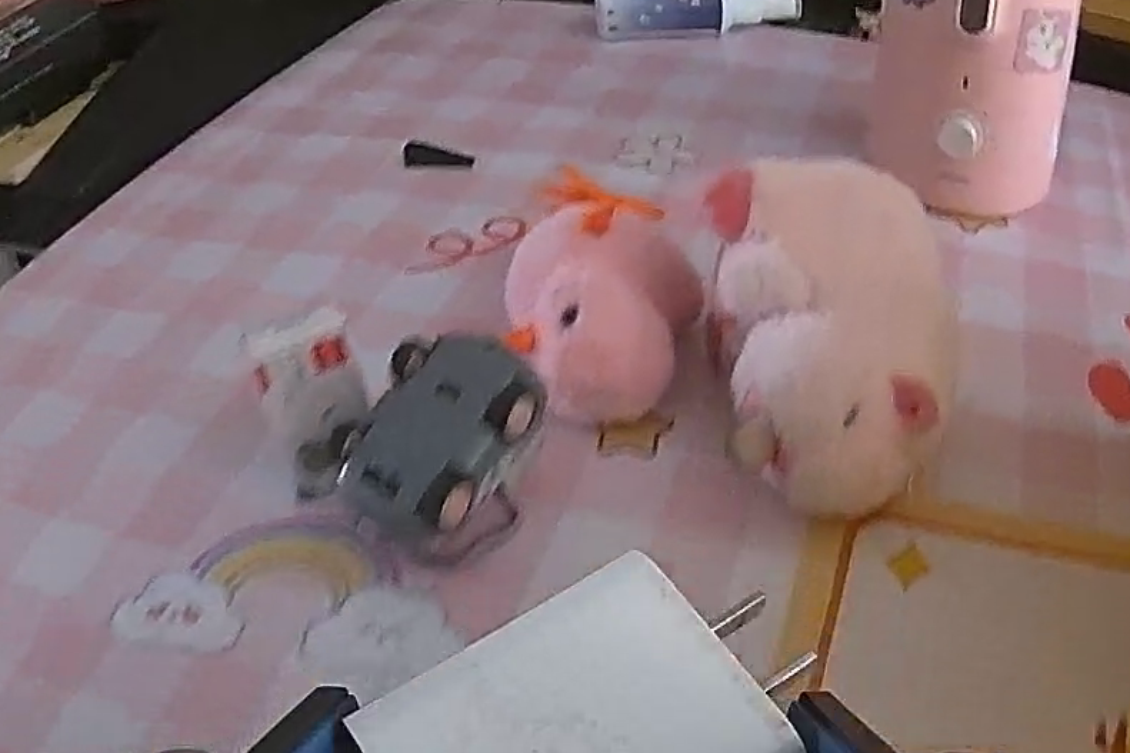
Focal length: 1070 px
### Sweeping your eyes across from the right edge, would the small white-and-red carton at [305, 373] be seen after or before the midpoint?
after

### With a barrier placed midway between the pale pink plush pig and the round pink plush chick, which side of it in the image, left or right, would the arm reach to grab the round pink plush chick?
left

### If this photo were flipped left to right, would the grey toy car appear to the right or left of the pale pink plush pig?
right

